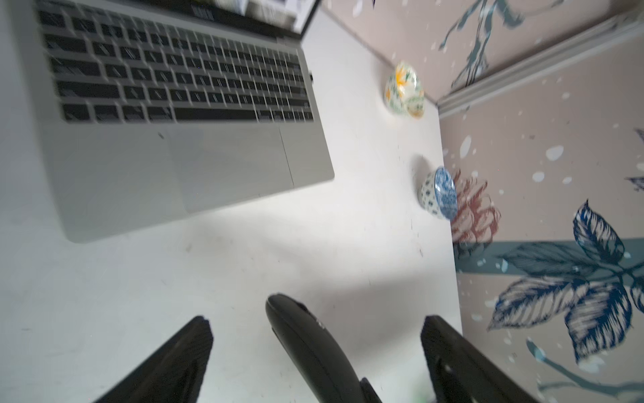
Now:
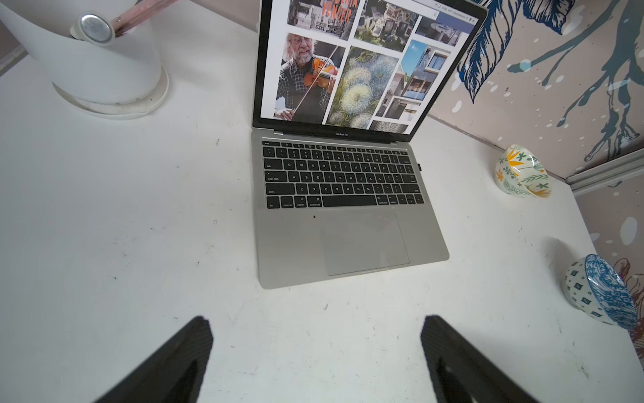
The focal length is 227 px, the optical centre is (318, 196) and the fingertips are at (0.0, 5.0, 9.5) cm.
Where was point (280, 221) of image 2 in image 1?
[95, 140]
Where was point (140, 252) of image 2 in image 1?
out of view
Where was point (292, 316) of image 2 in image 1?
[135, 268]
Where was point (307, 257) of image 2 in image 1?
[154, 192]
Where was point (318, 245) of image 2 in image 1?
[174, 174]
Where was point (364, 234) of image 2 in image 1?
[240, 158]
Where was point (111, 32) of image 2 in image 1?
out of view
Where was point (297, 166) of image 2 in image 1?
[121, 54]
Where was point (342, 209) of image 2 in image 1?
[207, 126]
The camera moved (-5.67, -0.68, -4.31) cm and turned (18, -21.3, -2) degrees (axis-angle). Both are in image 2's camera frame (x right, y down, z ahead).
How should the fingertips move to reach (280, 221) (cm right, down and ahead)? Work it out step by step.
Same point in image 1: (95, 140)
Lens distortion: small
With the camera's turn undone = (95, 140) rotated by (-18, 21.3, 2) degrees = (224, 213)
Disparity in x = 224 - 280 = -56 px
Pixels from centre = 224 - 318 = -94 px
Depth = (focal length * move right - pixels from centre * move ahead) / disparity = (227 * (-5.67) - (-94) * (-4.31)) / (-56) = (-1287.09 - 405.14) / (-56) = -1692.23 / (-56) = 30.2 cm
Right of the camera: about -5.1 cm
Down from the camera: about 3.1 cm
From the fingertips = (right, down, depth) - fingertips = (-5.1, 3.1, 30.2) - (0.0, 5.0, 9.5) = (-5.1, -1.9, 20.7) cm
Would the fingertips close on that exact spot? no
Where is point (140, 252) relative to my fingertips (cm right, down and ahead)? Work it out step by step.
Same point in image 1: out of view, so can't triangulate
Depth by eye: about 24.2 cm
Right of the camera: about -19.0 cm
Down from the camera: about 5.6 cm
From the fingertips = (right, down, depth) - fingertips = (-19.0, 5.6, 24.2) - (0.0, 5.0, 9.5) = (-19.0, 0.6, 14.7) cm
Would the fingertips close on that exact spot? no
